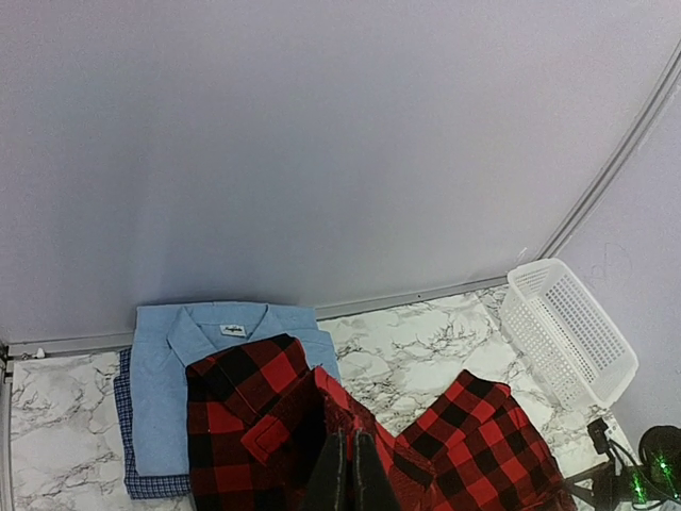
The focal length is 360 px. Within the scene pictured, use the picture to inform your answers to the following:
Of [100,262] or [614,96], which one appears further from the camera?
[614,96]

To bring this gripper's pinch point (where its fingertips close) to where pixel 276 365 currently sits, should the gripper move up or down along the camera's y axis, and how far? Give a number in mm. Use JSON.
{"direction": "down", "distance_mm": 70}

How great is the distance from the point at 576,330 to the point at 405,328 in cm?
47.1

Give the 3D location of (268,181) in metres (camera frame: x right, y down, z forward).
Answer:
(-0.089, -0.091, 0.392)

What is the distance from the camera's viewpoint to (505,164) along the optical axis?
1.727 feet

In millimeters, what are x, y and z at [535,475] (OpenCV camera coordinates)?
(325, 366, 486)

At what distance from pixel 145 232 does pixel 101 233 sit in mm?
54

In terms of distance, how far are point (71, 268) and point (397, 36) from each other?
461 mm

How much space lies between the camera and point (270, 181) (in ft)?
1.290

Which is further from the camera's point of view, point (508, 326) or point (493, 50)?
point (508, 326)

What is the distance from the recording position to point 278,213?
43.4cm

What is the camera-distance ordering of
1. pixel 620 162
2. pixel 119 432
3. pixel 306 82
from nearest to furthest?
pixel 306 82 → pixel 119 432 → pixel 620 162

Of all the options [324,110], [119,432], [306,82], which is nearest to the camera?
[306,82]

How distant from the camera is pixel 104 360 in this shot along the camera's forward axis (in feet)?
1.444

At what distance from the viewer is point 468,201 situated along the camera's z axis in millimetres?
564

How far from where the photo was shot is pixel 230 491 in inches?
13.21

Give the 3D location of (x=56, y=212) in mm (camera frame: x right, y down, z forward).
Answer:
(-315, -54, 299)

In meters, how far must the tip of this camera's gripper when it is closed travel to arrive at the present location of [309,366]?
0.377

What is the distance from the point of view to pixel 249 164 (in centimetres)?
36.5

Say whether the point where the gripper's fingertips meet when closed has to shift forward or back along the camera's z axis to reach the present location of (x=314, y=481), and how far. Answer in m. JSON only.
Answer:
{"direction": "back", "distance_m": 0.026}

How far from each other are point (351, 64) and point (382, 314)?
0.454m

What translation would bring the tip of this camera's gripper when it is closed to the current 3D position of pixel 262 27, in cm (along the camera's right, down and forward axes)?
(-7.5, -25.7, 16.6)

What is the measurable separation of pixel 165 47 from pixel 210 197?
17.5 centimetres

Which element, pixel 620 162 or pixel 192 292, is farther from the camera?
pixel 620 162

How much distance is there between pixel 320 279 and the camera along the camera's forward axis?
0.567 meters

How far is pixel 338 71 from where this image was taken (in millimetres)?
320

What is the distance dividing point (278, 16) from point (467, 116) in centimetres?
27.3
